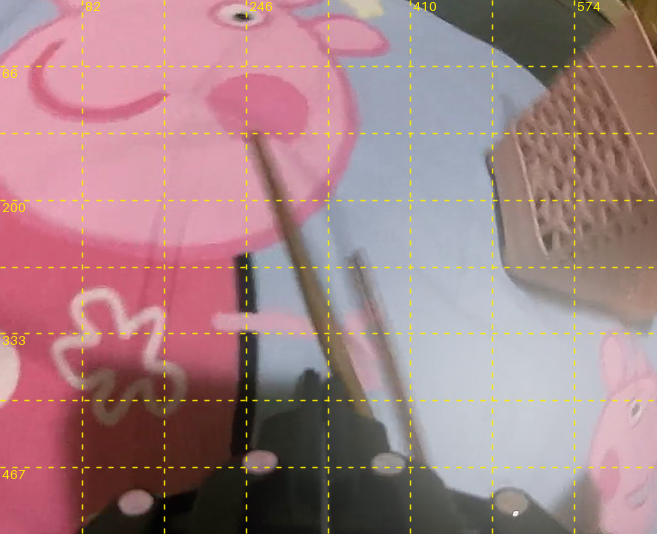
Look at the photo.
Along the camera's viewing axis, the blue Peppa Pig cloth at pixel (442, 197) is eighteen centimetres out.
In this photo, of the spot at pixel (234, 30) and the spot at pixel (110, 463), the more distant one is the spot at pixel (234, 30).
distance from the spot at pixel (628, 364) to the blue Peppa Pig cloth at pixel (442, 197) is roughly seventeen centimetres
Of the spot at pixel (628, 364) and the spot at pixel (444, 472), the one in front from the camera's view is the spot at pixel (444, 472).
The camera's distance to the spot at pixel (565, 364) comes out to seventeen centimetres.
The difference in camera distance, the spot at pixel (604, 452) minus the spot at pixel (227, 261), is four centimetres.
